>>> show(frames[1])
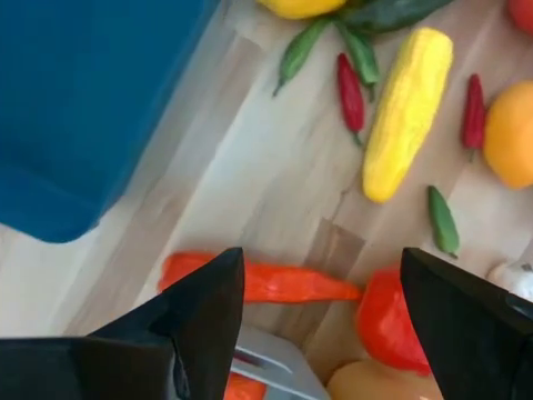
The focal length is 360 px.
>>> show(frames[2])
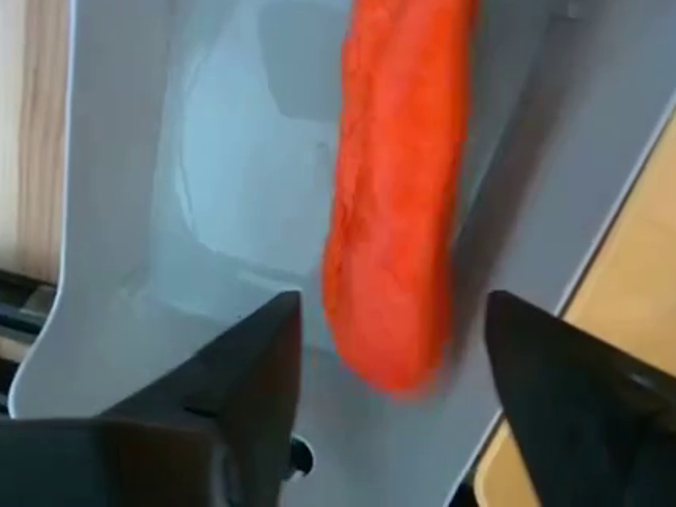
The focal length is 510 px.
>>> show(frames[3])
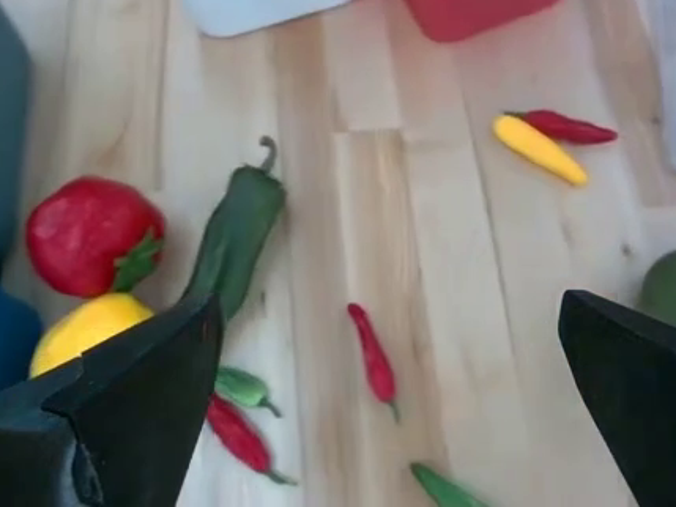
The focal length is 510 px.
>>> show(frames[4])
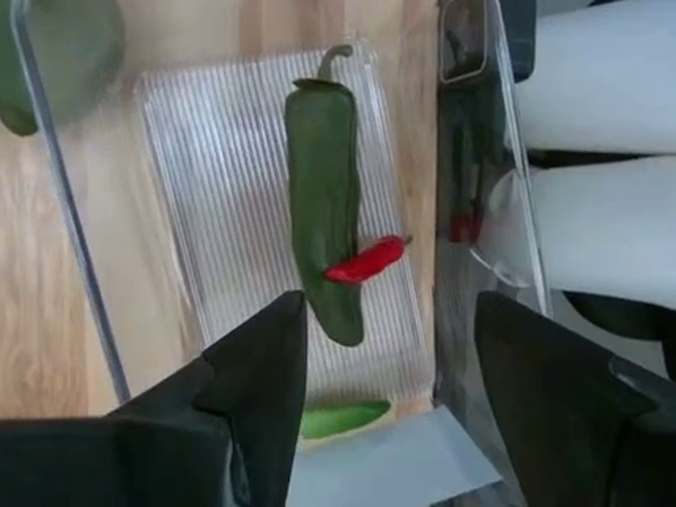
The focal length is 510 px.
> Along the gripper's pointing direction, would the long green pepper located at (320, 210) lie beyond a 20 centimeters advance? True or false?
False.
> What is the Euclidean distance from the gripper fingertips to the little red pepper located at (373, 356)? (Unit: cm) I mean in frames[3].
17.3 centimeters.
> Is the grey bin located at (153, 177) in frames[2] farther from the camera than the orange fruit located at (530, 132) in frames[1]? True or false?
False.
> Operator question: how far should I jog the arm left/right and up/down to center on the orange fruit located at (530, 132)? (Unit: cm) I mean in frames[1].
15.3 centimeters right, 1.8 centimeters up.
